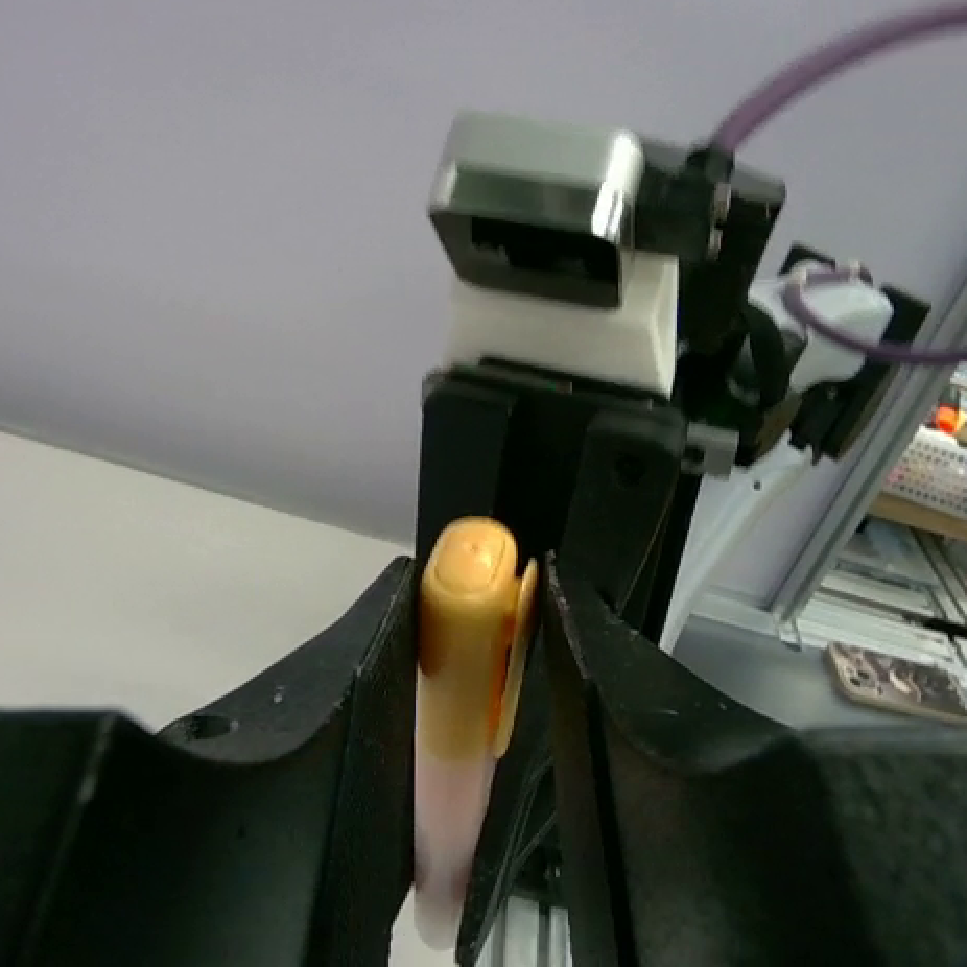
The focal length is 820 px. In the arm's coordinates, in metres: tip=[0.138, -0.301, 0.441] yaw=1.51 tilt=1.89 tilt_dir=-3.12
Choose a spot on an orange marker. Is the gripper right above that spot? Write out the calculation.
Orange marker: pixel (475, 592)
Going straight down, the gripper lands at: (474, 571)
Offset right in the picture ≈ -0.001 m
Offset up in the picture ≈ -0.015 m
Picture right, in the arm's axes = (cos(yaw), sin(yaw)) = (cos(1.51), sin(1.51)) = (0.061, 0.998)
Picture up, in the arm's axes = (-sin(yaw), cos(yaw)) = (-0.998, 0.061)
Move = offset right × picture right + offset up × picture up = -0.001 × (0.061, 0.998) + (-0.015) × (-0.998, 0.061) = (0.015, -0.002) m
Goal = tip + move = (0.138, -0.301) + (0.015, -0.002) = (0.153, -0.303) m
Length of the move = √(0.015² + (-0.002)²) = 0.015 m
Lined up (within 0.02 m)? 0.015 < 0.02, so yes
